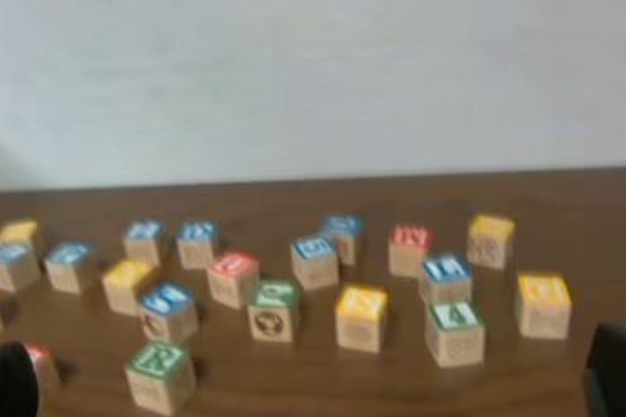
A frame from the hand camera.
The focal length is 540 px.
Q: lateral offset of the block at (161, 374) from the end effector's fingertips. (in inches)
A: For the block at (161, 374): 3.3 in left.
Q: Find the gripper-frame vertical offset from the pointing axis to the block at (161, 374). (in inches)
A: Go 6.6 in down.
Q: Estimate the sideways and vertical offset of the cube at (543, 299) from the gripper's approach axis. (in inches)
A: It's 6.4 in right and 5.9 in down.
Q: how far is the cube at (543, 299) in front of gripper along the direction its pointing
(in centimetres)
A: 22.8 cm from the fingertips.
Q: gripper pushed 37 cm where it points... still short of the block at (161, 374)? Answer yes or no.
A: no
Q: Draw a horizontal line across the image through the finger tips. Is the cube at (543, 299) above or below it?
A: In the image, the cube at (543, 299) is above the finger tips.
